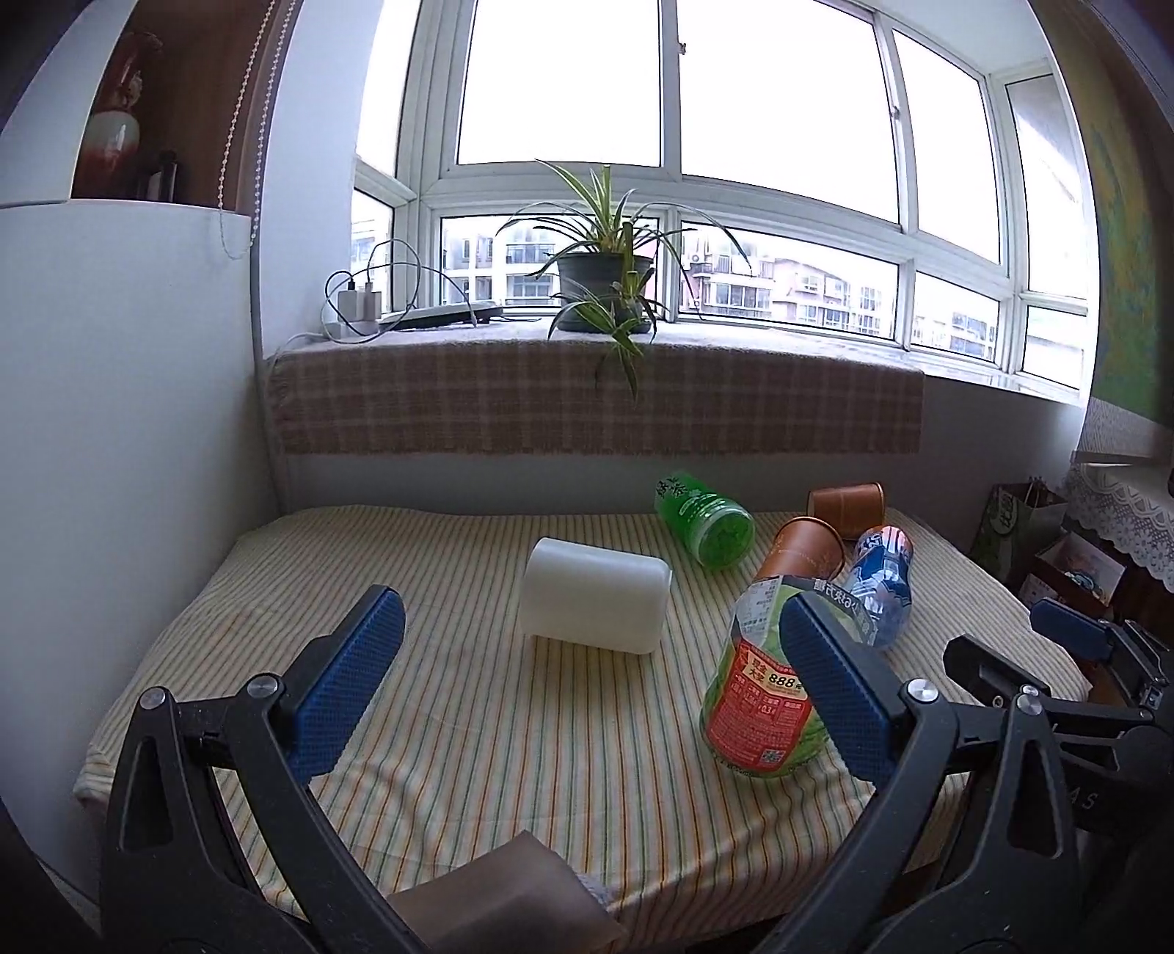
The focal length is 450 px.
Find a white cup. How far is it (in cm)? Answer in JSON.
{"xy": [595, 604], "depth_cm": 28.6}
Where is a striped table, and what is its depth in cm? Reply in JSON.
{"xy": [456, 771], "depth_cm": 20.7}
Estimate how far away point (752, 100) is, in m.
1.02
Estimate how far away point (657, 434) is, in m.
0.54
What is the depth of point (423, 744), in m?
0.22
